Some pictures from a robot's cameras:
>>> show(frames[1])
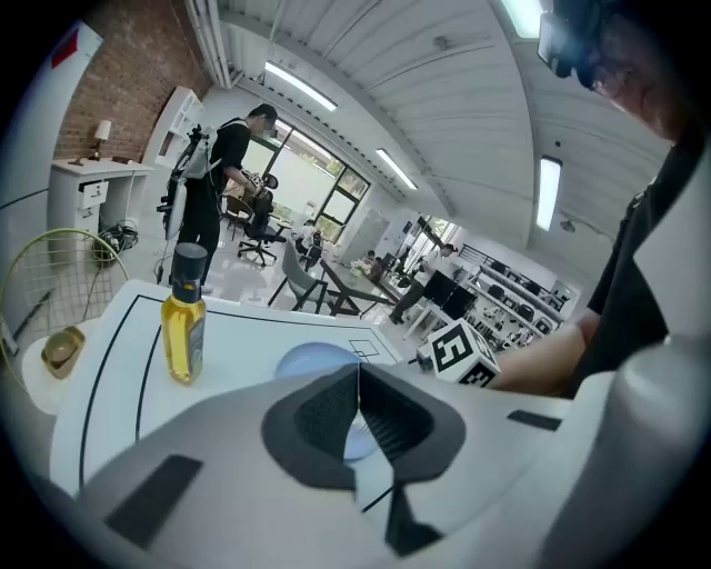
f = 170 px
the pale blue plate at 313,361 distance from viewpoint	0.35 m
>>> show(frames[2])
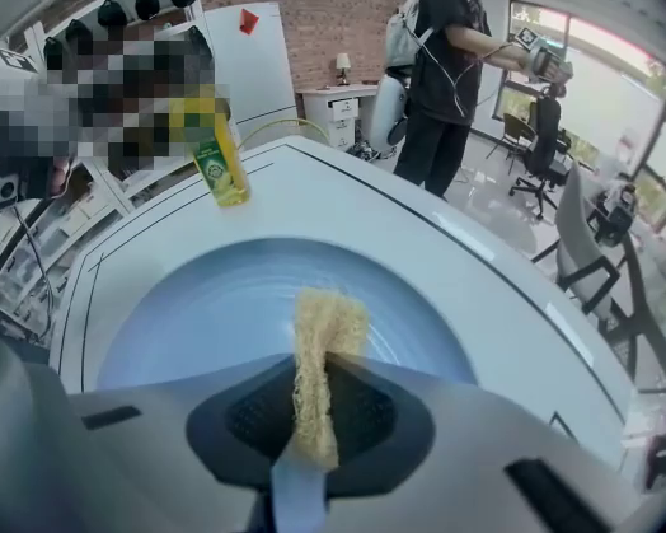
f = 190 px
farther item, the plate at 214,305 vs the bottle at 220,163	the bottle
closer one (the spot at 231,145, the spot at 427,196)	the spot at 231,145
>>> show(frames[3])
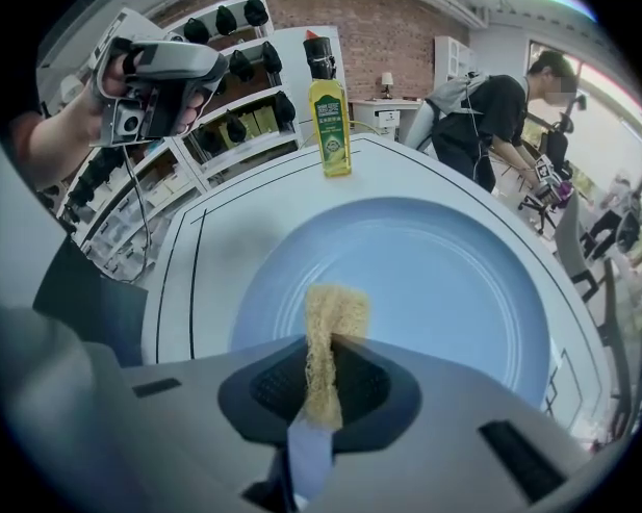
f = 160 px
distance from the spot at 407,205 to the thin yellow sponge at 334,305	0.13 m
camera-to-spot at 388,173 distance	0.24 m
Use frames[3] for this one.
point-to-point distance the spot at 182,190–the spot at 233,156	0.59 m
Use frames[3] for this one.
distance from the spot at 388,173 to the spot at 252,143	1.58 m
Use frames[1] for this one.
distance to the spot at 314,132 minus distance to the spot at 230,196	0.89 m
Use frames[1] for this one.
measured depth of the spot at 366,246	4.92 m
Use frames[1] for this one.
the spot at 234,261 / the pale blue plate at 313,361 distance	2.29 m
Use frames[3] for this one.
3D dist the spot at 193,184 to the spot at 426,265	1.77 m
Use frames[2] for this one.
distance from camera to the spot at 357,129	2.12 m
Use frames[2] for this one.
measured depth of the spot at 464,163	1.93 m
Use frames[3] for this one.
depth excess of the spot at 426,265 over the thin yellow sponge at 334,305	0.03 m
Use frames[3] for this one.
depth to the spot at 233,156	1.18 m
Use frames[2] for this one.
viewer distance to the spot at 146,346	0.11 m
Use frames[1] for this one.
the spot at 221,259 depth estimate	1.80 m
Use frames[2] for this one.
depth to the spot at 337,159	0.30 m
